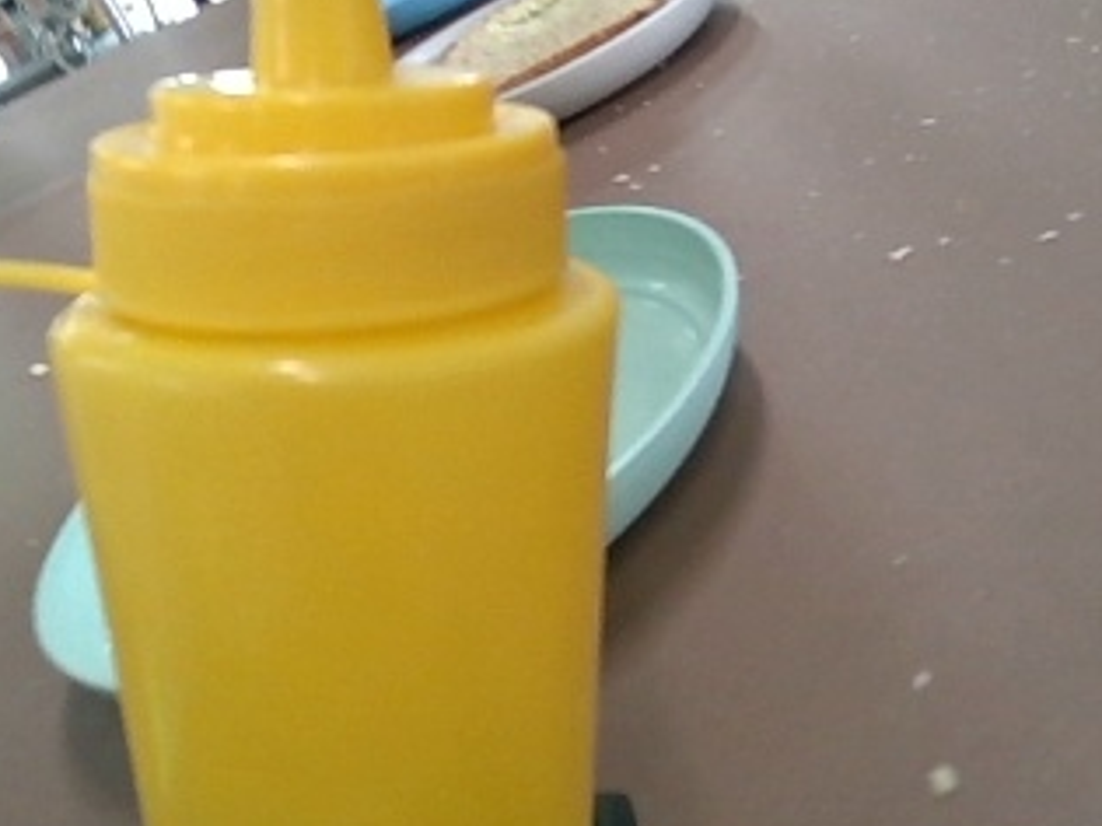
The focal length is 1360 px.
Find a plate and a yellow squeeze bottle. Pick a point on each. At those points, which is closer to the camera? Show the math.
Plate: pixel (673, 271), depth ≈ 37.1 cm
Yellow squeeze bottle: pixel (341, 351), depth ≈ 9.5 cm
Compare the depths: 9.5 < 37.1
Closer: yellow squeeze bottle
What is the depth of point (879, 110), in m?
0.449
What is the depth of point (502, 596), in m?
0.103
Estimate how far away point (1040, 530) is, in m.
0.247
